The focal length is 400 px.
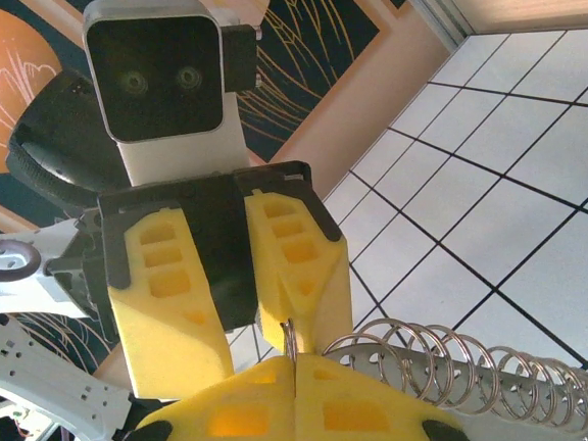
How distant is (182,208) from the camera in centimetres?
15.6

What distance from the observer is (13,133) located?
0.20m

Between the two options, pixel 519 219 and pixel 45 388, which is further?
pixel 45 388

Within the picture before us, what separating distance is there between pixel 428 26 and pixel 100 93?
72.7 centimetres

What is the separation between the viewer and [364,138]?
2.548ft

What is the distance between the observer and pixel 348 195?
68.9 cm

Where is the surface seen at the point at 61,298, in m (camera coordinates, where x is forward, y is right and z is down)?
(0.269, -0.158, 0.053)

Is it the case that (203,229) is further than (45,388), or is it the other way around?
(45,388)

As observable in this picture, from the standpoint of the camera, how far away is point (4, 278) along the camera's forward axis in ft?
0.89

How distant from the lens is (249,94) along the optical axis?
2.327ft

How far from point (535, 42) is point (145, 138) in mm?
576

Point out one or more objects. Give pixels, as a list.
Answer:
- keyring (289, 340)

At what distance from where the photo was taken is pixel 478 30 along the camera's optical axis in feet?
2.27

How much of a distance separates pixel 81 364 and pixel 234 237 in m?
0.86

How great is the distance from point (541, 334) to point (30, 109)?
377 mm

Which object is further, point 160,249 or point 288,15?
point 288,15

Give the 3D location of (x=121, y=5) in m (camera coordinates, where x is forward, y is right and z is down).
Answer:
(0.133, -0.057, -0.071)

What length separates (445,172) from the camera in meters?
0.53
